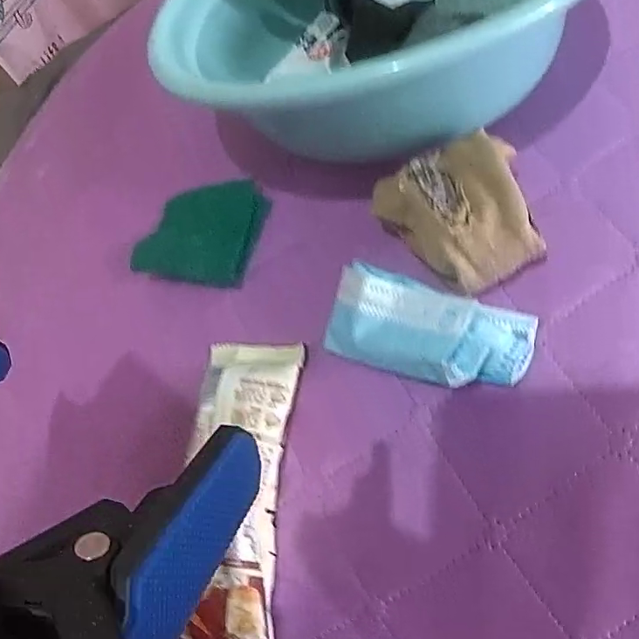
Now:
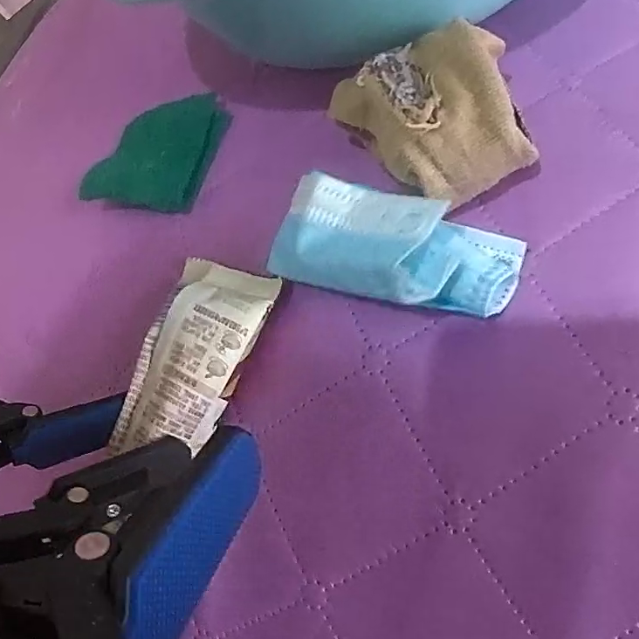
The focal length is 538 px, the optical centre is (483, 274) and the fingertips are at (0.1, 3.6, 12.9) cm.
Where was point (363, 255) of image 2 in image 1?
[412, 346]
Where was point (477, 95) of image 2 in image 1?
[500, 203]
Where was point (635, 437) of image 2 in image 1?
[631, 466]
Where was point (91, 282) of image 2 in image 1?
[143, 348]
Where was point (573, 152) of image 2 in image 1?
[573, 242]
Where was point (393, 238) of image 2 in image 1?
[436, 333]
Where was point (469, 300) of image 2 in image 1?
[498, 374]
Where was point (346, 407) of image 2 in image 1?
[398, 454]
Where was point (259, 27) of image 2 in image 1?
[295, 125]
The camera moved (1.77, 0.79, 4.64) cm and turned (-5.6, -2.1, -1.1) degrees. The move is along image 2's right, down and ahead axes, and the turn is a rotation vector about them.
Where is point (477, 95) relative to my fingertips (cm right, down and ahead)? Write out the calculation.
In image 1: (500, 203)
Lens distortion: too large to triangulate
Depth ≈ 17.0 cm
Right of the camera ≈ -0.2 cm
Down from the camera ≈ -5.9 cm
From the fingertips = (right, down, depth) − fingertips = (-0.2, -5.9, 17.0) − (0.1, 3.6, 12.9) = (-0.3, -9.5, 4.1) cm
Would closing now pinch that exact spot? no
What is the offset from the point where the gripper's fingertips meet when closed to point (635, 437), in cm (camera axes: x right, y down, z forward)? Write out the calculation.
In image 1: (631, 466)
Lens distortion: too large to triangulate
Depth ≈ 15.1 cm
Right of the camera ≈ 4.6 cm
Down from the camera ≈ 4.9 cm
From the fingertips = (right, down, depth) − fingertips = (4.6, 4.9, 15.1) − (0.1, 3.6, 12.9) = (4.5, 1.3, 2.2) cm
Would closing now pinch that exact spot? no
